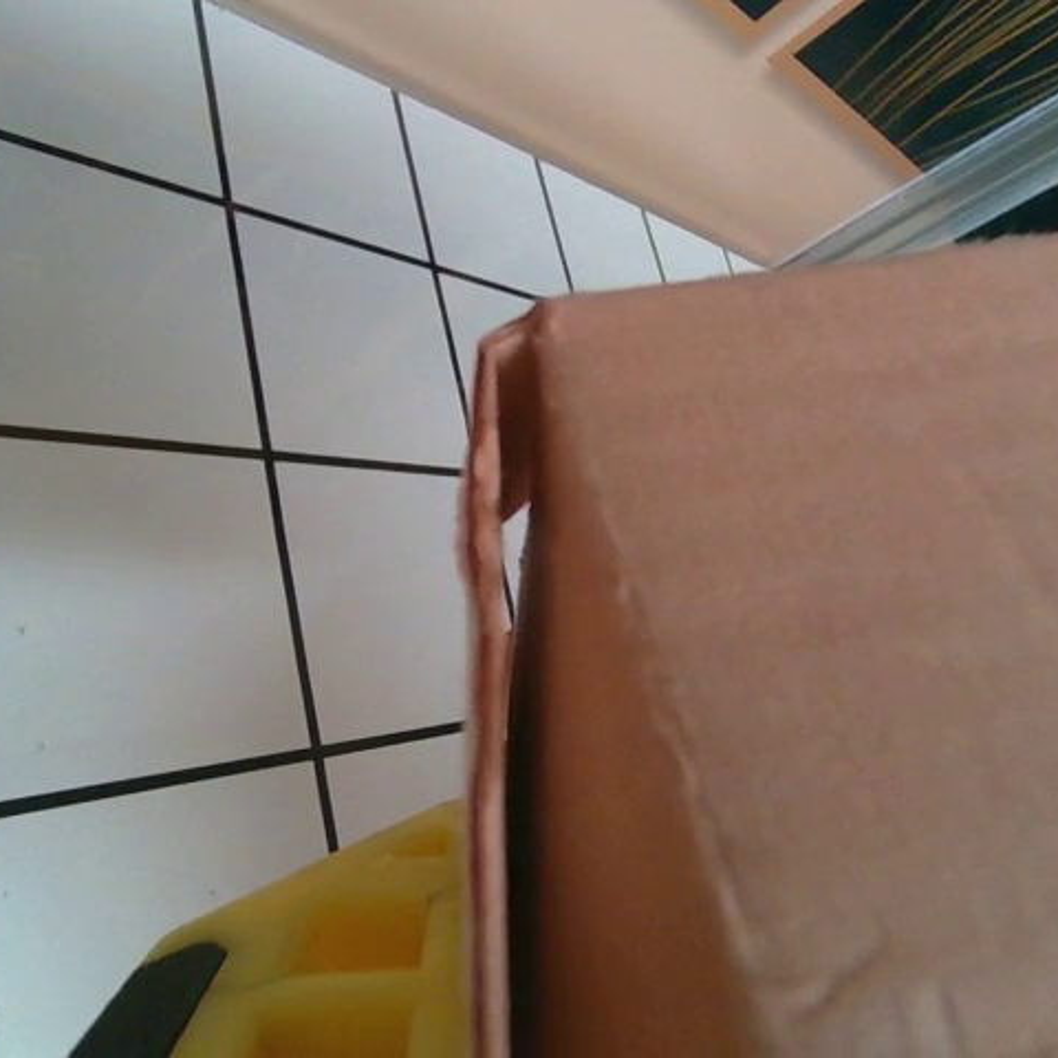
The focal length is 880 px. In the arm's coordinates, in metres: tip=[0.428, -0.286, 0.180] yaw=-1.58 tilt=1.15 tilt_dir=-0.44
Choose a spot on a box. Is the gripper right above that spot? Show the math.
Box: pixel (840, 715)
Spot straight below the gripper: (6, 938)
Error right in the picture ~ -0.019 m (measured in the arm's xy plane; from this camera angle, the point appears right of the landing spot)
Error up in the picture ~ 0.000 m
Picture right, in the arm's axes = (cos(yaw), sin(yaw)) = (cos(-1.58), sin(-1.58)) = (-0.009, -1.000)
Picture up, in the arm's axes = (-sin(yaw), cos(yaw)) = (1.000, -0.009)
Move = error right * picture right + error up * picture up = -0.019 * (-0.009, -1.000) + 0.000 * (1.000, -0.009) = (0.000, 0.019) m
Goal = tip + move = (0.428, -0.286) + (0.000, 0.019) = (0.428, -0.267) m
Distance to move = sqrt(0.000**2 + 0.019**2) = 0.019 m
Lined up (within 0.02 m)? 0.019 < 0.02, so yes
